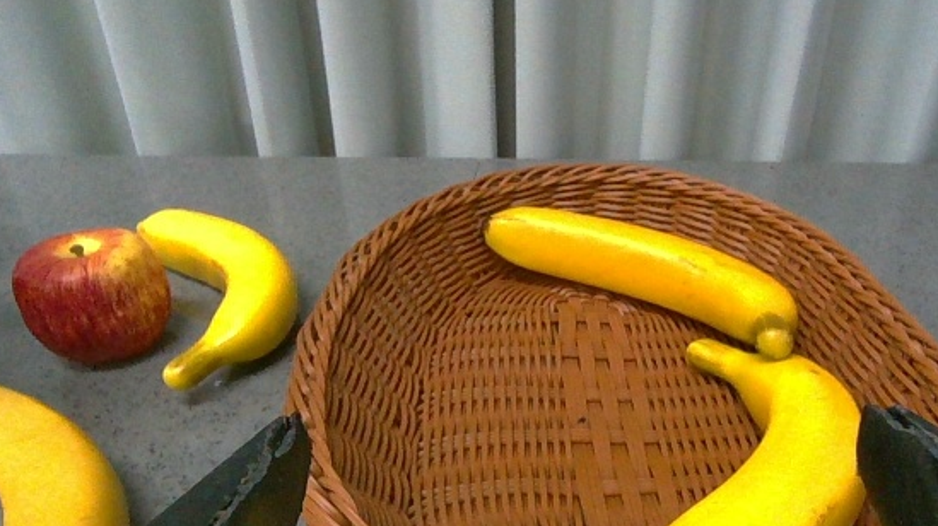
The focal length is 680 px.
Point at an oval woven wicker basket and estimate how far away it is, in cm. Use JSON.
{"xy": [513, 424], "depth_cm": 31.2}
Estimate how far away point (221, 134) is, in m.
0.68
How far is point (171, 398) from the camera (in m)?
0.34
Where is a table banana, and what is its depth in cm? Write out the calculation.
Position in the image: (668, 270)
Edges: (497, 213), (797, 323)
Apparent size = sqrt((797 - 497)^2 + (323 - 213)^2) = 320 px
True size: about 17.5 cm
Depth = focal length * true size / apparent size = 680 * 17.5 / 320 = 37.2 cm
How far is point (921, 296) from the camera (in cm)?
43.0
